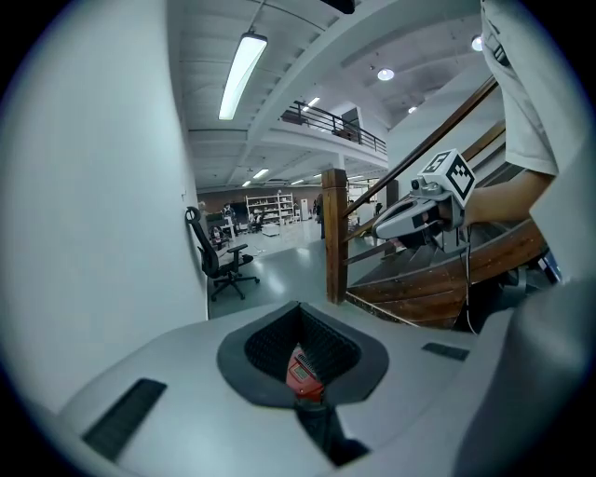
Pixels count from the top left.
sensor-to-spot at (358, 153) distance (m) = 4.0
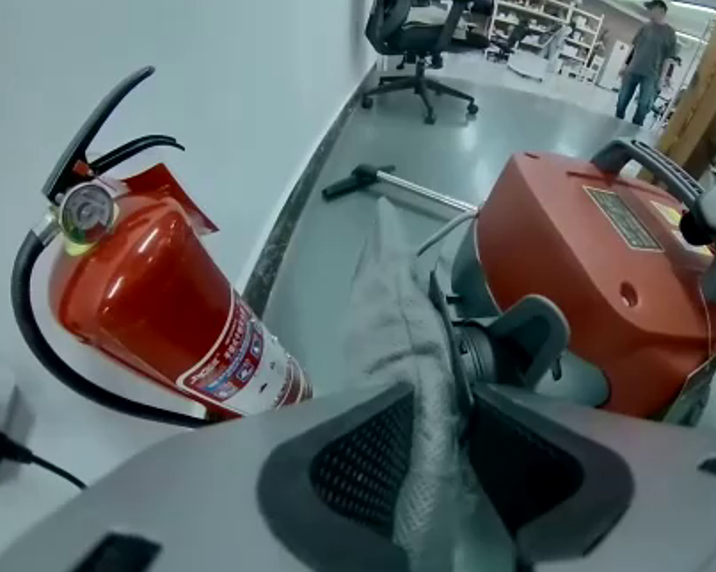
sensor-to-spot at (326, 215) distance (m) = 0.8
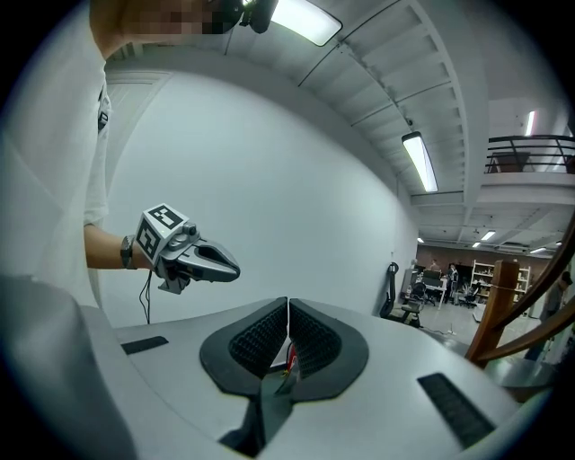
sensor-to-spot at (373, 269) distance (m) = 1.5
